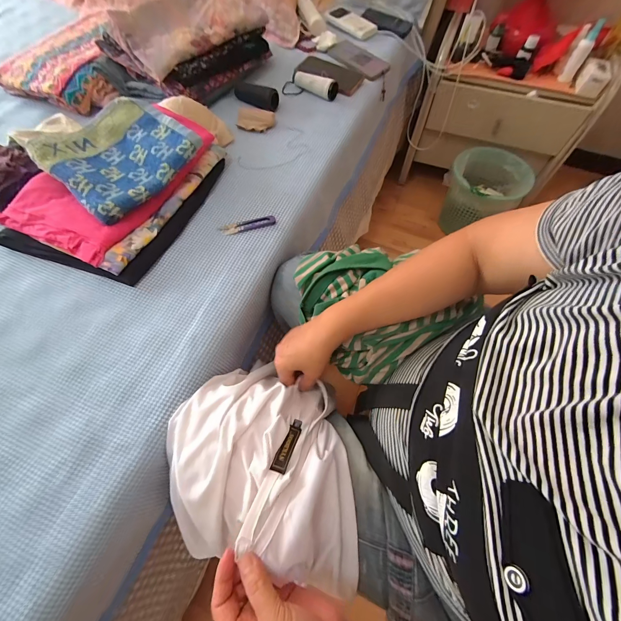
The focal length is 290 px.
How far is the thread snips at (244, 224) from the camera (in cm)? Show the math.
Edges: (221, 231), (275, 219)
Physical span ≈ 9.9 cm
Span in the image = sqrt((275 - 221)^2 + (231 - 219)^2) = 55 px
Distance from the camera = focal length * physical span / span in the image = 290 * 9.9 / 55 = 52.2 cm
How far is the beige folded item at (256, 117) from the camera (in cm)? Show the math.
Edges: (237, 117), (275, 122)
Physical span ≈ 8.4 cm
Span in the image = sqrt((275 - 237)^2 + (122 - 117)^2) = 38 px
Distance from the camera = focal length * physical span / span in the image = 290 * 8.4 / 38 = 64.1 cm
